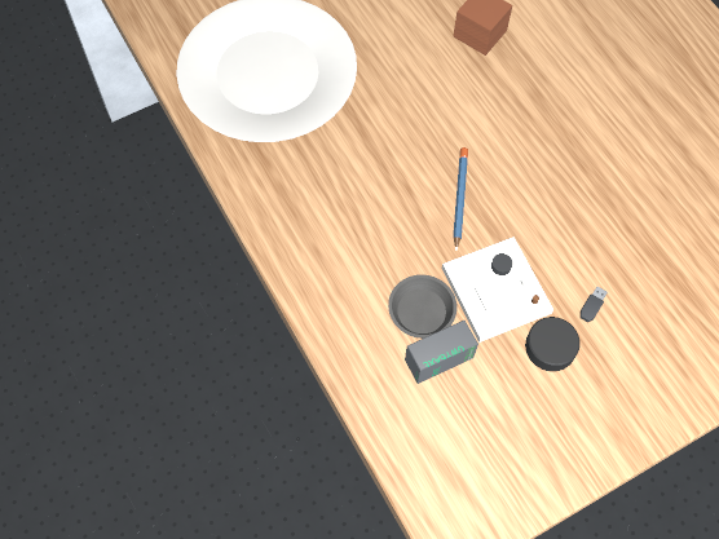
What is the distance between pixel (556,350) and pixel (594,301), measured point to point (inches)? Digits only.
2.9
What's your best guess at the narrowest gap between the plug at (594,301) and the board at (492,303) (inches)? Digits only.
1.1
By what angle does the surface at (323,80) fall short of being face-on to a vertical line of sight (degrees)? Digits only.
20
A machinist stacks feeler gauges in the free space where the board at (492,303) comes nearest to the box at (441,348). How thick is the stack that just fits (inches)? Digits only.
0.5
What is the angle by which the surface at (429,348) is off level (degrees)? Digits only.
0
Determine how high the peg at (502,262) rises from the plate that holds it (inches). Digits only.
0.4
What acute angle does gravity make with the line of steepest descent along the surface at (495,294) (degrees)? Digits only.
90
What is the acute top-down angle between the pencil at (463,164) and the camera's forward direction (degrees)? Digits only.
5
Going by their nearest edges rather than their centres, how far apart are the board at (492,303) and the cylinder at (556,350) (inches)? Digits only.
0.3
